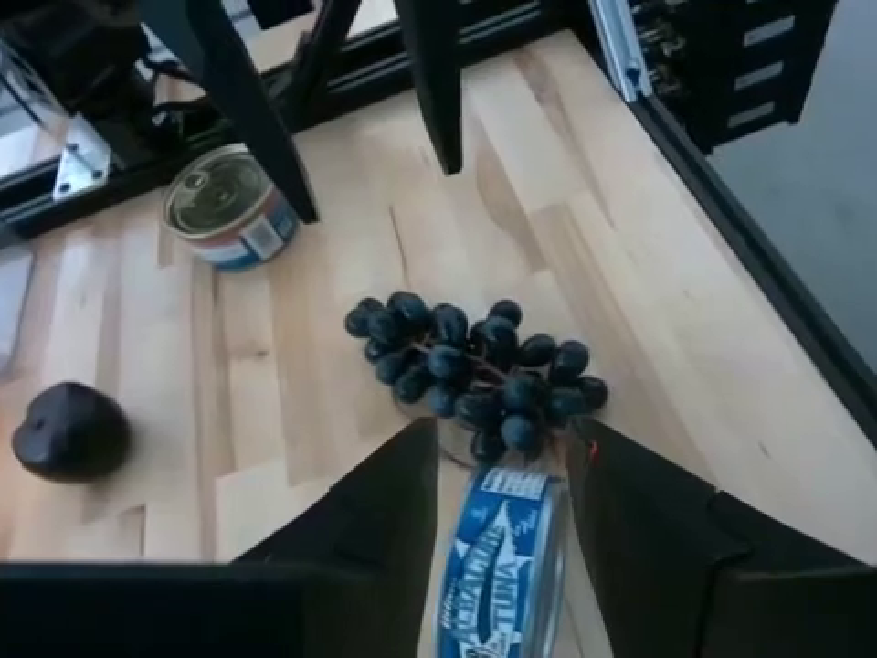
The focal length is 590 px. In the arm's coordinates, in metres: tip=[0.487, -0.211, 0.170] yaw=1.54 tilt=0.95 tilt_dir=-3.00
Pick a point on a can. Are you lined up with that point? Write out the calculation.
Can: at (501, 534)
Spot straight below the gripper: (560, 571)
Offset right in the picture ≈ -0.017 m
Offset up in the picture ≈ 0.009 m
Picture right, in the arm's axes = (cos(yaw), sin(yaw)) = (cos(1.54), sin(1.54)) = (0.031, 1.000)
Picture up, in the arm's axes = (-sin(yaw), cos(yaw)) = (-1.000, 0.031)
Move = offset right × picture right + offset up × picture up = -0.017 × (0.031, 1.000) + 0.009 × (-1.000, 0.031) = (-0.010, -0.017) m
Goal = tip + move = (0.487, -0.211) + (-0.010, -0.017) = (0.477, -0.228) m
Length of the move = √((-0.010)² + (-0.017)²) = 0.01972 m
Lined up (within 0.02 m)? 0.01972 < 0.02, so yes
